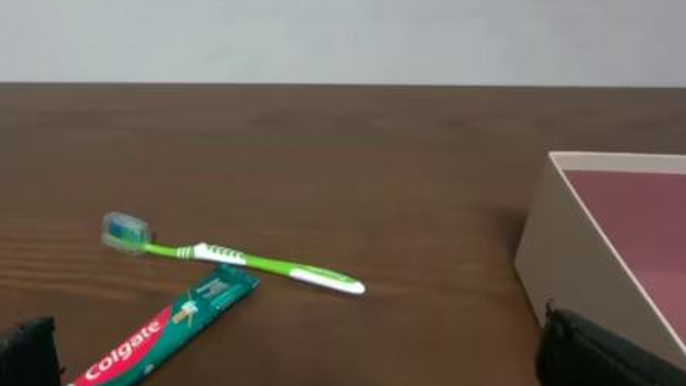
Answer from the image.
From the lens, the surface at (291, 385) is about 27.8 centimeters away.
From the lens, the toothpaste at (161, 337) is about 27.4 centimeters away.
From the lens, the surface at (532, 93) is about 61.9 centimeters away.
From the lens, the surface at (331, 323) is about 31.5 centimeters away.
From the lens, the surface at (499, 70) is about 61.8 centimeters away.
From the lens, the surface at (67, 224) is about 37.2 centimeters away.
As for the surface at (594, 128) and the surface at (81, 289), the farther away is the surface at (594, 128).
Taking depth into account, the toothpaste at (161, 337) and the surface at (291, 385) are 7.6 centimeters apart.
